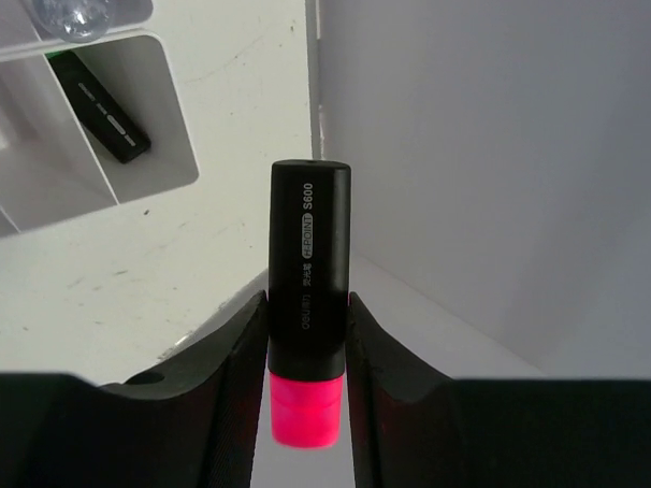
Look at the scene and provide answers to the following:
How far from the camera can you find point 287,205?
0.127 metres

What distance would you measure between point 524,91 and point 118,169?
341mm

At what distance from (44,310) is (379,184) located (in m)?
0.420

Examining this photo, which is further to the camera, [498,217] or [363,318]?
[498,217]

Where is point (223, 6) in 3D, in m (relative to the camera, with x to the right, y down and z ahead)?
(-0.090, -0.209, 0.368)

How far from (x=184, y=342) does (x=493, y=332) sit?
43.6cm

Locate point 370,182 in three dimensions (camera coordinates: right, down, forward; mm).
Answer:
(63, -88, 601)

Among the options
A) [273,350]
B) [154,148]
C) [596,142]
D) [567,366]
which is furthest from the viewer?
[567,366]

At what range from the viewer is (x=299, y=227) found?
12.7 cm

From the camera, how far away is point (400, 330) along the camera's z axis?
0.628 metres

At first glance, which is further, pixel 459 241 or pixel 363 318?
pixel 459 241

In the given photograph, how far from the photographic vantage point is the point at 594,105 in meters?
0.342

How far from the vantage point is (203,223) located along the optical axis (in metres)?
0.489

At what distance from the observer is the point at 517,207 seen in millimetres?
454

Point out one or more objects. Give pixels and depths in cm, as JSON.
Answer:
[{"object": "organiser", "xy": [175, 120], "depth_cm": 23.9}, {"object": "pink-capped marker", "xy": [309, 239], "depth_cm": 12.7}]

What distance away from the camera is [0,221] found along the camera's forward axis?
239 mm

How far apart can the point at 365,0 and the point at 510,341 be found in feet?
1.541

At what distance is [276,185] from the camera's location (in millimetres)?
128
